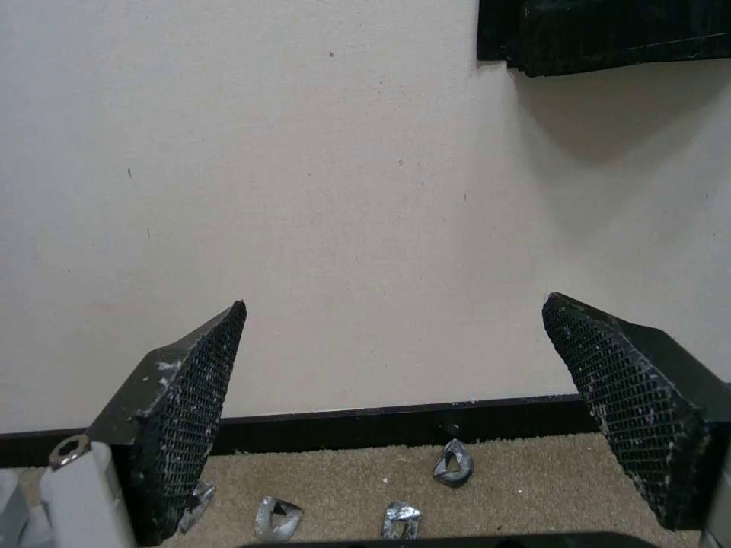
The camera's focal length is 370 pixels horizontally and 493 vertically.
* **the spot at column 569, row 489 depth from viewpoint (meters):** 0.50
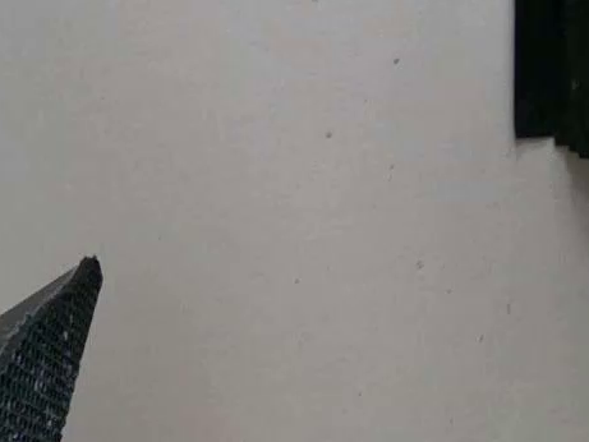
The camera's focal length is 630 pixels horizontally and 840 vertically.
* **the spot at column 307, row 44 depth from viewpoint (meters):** 0.53
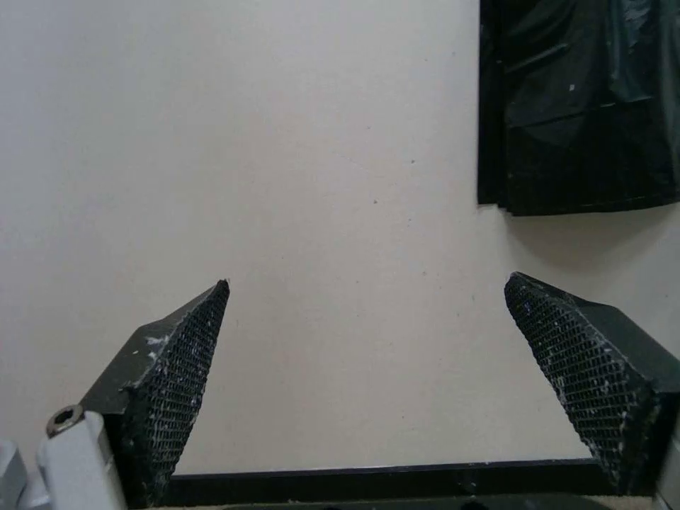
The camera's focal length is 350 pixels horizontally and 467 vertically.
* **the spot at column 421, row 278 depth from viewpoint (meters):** 0.57
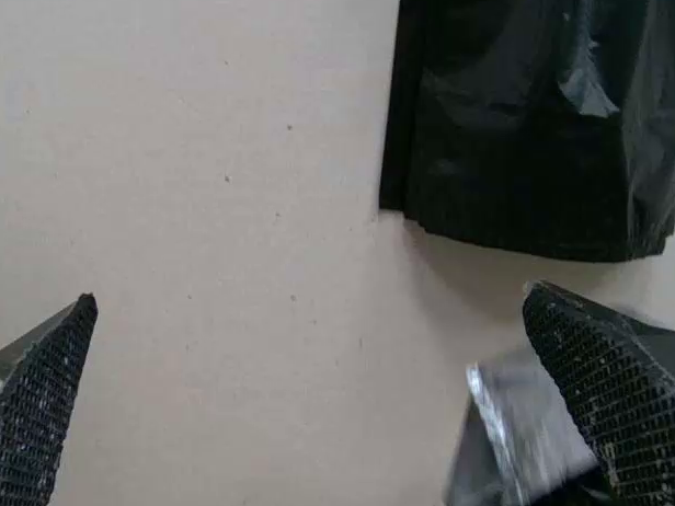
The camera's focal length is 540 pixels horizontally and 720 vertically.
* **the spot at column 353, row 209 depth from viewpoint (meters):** 0.56
